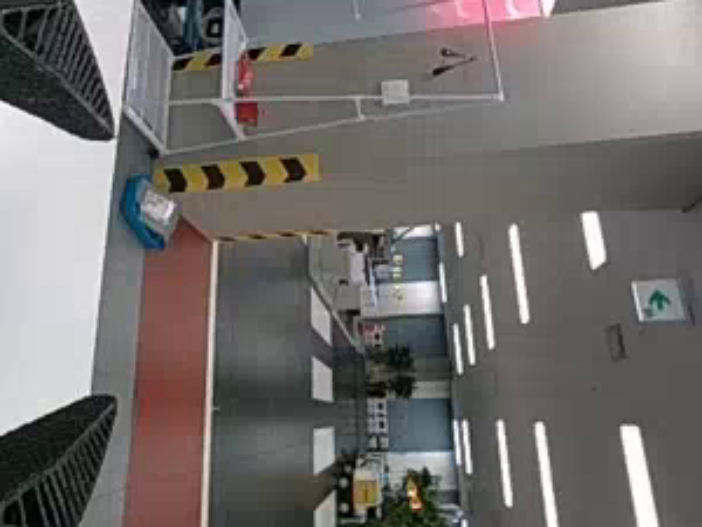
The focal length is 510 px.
- true distance the spot at pixel column 590, row 19 to the spot at pixel column 225, row 380: 9.2 feet
- the spot at pixel column 609, row 71 depth from viewpoint: 7.4 feet
- d(the spot at pixel column 321, row 106, the spot at pixel column 52, row 268): 6.7 feet
- distance the spot at pixel column 649, row 434 to the spot at pixel column 661, row 329: 2.5 feet
- the spot at pixel column 590, row 19 observed depth: 7.6 feet
- the spot at pixel column 52, row 268 depth (from camera): 1.4 feet
- shallower of the spot at pixel column 649, row 434 and the spot at pixel column 321, row 106: the spot at pixel column 321, row 106
- depth to the spot at pixel column 661, row 329: 10.6 feet
